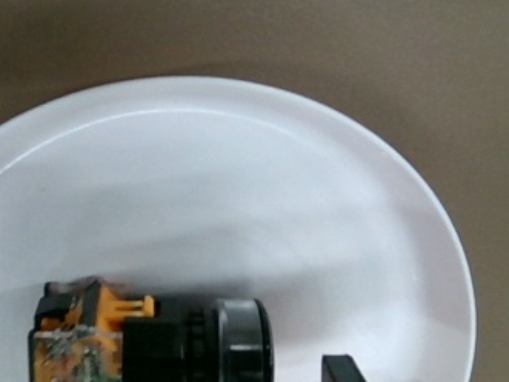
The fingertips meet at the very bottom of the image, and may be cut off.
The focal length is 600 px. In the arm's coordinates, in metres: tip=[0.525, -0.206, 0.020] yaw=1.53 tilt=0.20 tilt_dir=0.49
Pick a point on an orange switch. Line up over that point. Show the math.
Orange switch: at (151, 373)
Where the gripper would land: (145, 363)
Gap right in the picture: about 0.001 m
Gap up in the picture: about -0.003 m
Picture right, in the arm's axes = (cos(yaw), sin(yaw)) = (cos(1.53), sin(1.53)) = (0.041, 0.999)
Picture up, in the arm's axes = (-sin(yaw), cos(yaw)) = (-0.999, 0.041)
Move = gap right * picture right + gap up * picture up = 0.001 * (0.041, 0.999) + (-0.003) * (-0.999, 0.041) = (0.003, 0.001) m
New position = tip + move = (0.525, -0.206) + (0.003, 0.001) = (0.528, -0.205) m
Length of the move = sqrt(0.003^2 + 0.001^2) = 0.003 m
Already lined up (within 0.02 m)? 0.003 < 0.02, so yes
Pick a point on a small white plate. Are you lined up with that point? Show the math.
Small white plate: at (151, 165)
Where the gripper would land: (145, 363)
Gap right in the picture: about 0.004 m
Gap up in the picture: about 0.051 m
Picture right, in the arm's axes = (cos(yaw), sin(yaw)) = (cos(1.53), sin(1.53)) = (0.041, 0.999)
Picture up, in the arm's axes = (-sin(yaw), cos(yaw)) = (-0.999, 0.041)
Move = gap right * picture right + gap up * picture up = 0.004 * (0.041, 0.999) + 0.051 * (-0.999, 0.041) = (-0.051, 0.006) m
New position = tip + move = (0.525, -0.206) + (-0.051, 0.006) = (0.474, -0.200) m
Length of the move = sqrt((-0.051)^2 + 0.006^2) = 0.051 m
Lined up (within 0.02 m)? 0.051 >= 0.02, so no
